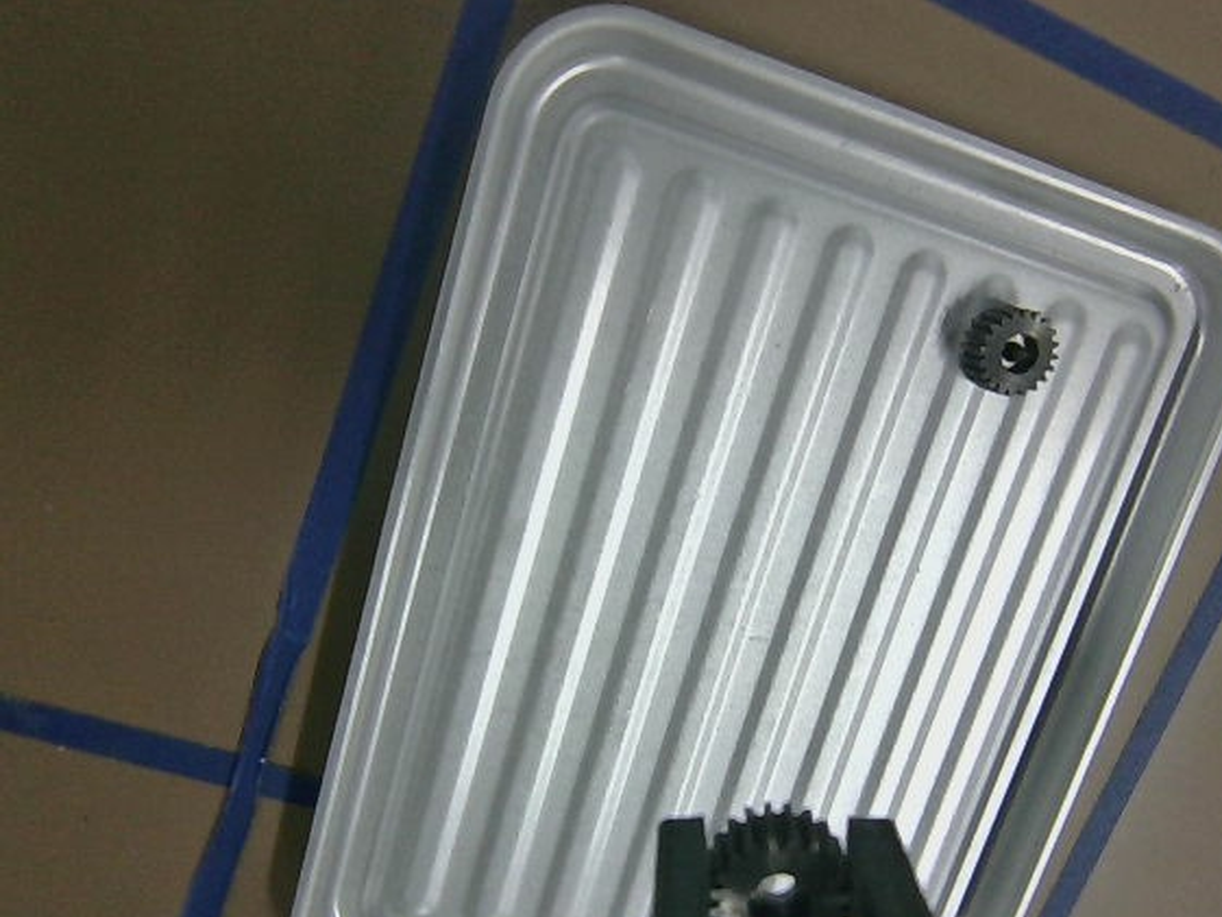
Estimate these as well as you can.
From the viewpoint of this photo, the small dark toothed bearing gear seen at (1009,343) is 25 cm away.
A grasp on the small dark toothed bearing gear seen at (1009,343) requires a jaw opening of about 2 cm.
